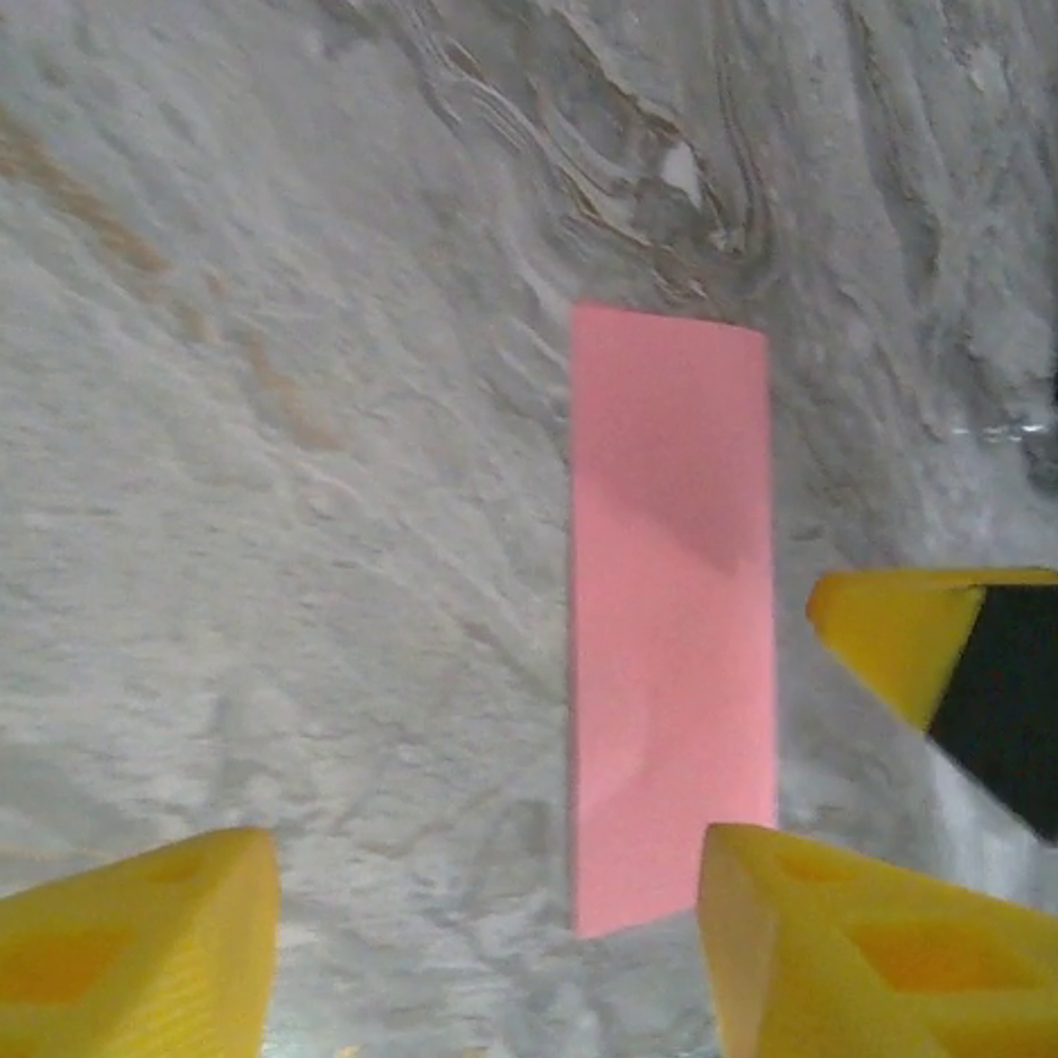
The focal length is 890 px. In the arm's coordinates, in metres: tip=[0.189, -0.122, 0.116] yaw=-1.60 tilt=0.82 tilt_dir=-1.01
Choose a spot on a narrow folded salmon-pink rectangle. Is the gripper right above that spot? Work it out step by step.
Narrow folded salmon-pink rectangle: at (671, 610)
Going straight down, the gripper lands at: (117, 707)
Gap right in the image ≈ 0.181 m
Gap up in the image ≈ 0.006 m
Image right, in the arm's axes = (cos(yaw), sin(yaw)) = (cos(-1.60), sin(-1.60)) = (-0.029, -1.000)
Image up, in the arm's axes = (-sin(yaw), cos(yaw)) = (1.000, -0.029)
Move = gap right * image right + gap up * image up = 0.181 * (-0.029, -1.000) + 0.006 * (1.000, -0.029) = (0.001, -0.181) m
Goal = tip + move = (0.189, -0.122) + (0.001, -0.181) = (0.190, -0.303) m
Length of the move = sqrt(0.001^2 + (-0.181)^2) = 0.181 m
Lined up (within 0.02 m)? 0.181 >= 0.02, so no
